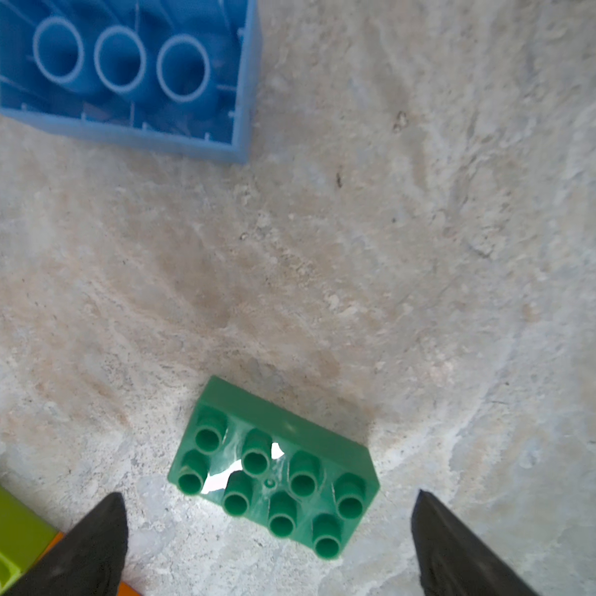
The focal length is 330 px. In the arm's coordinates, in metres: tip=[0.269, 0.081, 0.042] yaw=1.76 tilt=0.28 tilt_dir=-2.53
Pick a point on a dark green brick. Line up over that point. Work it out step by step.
Dark green brick: at (272, 475)
Spot straight below the gripper: (271, 475)
Offset right in the image ≈ 0.000 m
Offset up in the image ≈ 0.000 m
Image right, in the arm's axes = (cos(yaw), sin(yaw)) = (cos(1.76), sin(1.76)) = (-0.188, 0.982)
Image up, in the arm's axes = (-sin(yaw), cos(yaw)) = (-0.982, -0.188)
Move = offset right × image right + offset up × image up = 0.000 × (-0.188, 0.982) + 0.000 × (-0.982, -0.188) = (0.000, 0.000) m
Target = tip + move = (0.269, 0.081) + (0.000, 0.000) = (0.269, 0.081) m
Distance to move = √(0.000² + 0.000²) = 0.000 m
Lined up already (within 0.02 m)? 0.000 < 0.02, so yes
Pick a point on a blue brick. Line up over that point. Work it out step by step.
Blue brick: at (122, 77)
Spot straight below the gripper: (271, 475)
Offset right in the image ≈ -0.041 m
Offset up in the image ≈ 0.108 m
Image right, in the arm's axes = (cos(yaw), sin(yaw)) = (cos(1.76), sin(1.76)) = (-0.188, 0.982)
Image up, in the arm's axes = (-sin(yaw), cos(yaw)) = (-0.982, -0.188)
Move = offset right × image right + offset up × image up = -0.041 × (-0.188, 0.982) + 0.108 × (-0.982, -0.188) = (-0.098, -0.061) m
Target = tip + move = (0.269, 0.081) + (-0.098, -0.061) = (0.171, 0.020) m
Distance to move = √((-0.098)² + (-0.061)²) = 0.115 m
Lined up already (within 0.02 m)? 0.115 ≥ 0.02, so no
